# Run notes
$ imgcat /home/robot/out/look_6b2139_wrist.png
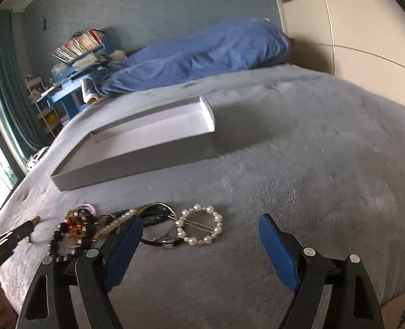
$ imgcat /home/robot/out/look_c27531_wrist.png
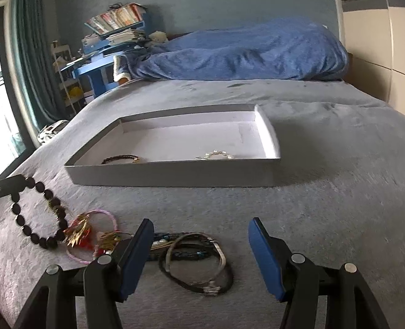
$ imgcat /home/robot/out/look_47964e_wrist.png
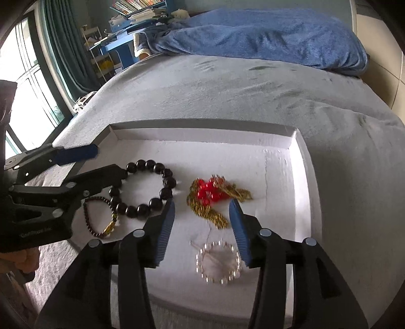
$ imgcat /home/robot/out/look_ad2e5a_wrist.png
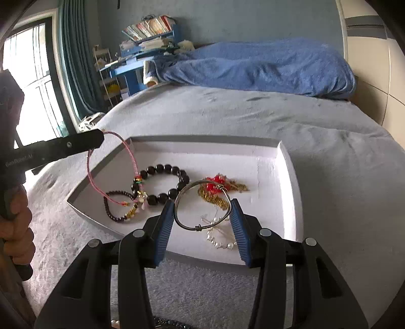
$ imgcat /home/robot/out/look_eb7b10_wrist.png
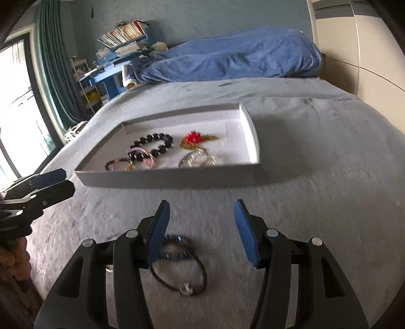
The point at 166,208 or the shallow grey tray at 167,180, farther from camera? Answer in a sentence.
The shallow grey tray at 167,180 is the farther one.
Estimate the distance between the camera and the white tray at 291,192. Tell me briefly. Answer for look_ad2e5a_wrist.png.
Roughly 15.2 centimetres from the viewpoint.
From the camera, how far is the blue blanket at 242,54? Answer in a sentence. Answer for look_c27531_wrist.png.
That's 89.3 centimetres.
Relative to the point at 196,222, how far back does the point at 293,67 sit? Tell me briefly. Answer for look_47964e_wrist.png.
By about 29.9 centimetres.
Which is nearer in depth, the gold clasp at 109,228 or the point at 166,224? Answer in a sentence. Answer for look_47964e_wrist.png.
The nearer one is the point at 166,224.
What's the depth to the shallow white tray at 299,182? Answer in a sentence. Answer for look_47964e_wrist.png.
It's 13.6 centimetres away.
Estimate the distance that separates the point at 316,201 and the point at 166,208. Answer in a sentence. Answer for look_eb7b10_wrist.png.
It comes to 15.7 centimetres.
